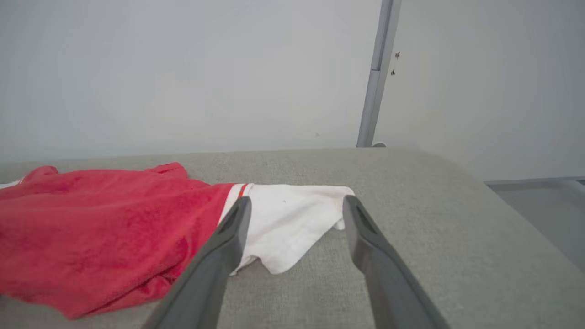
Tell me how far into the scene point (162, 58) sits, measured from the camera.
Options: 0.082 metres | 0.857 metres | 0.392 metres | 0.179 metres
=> 0.392 metres
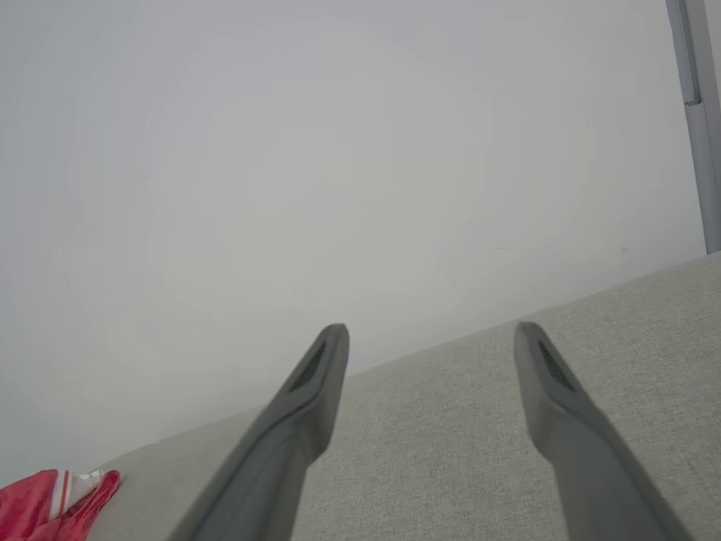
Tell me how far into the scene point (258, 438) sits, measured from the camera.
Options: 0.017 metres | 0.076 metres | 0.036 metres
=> 0.076 metres
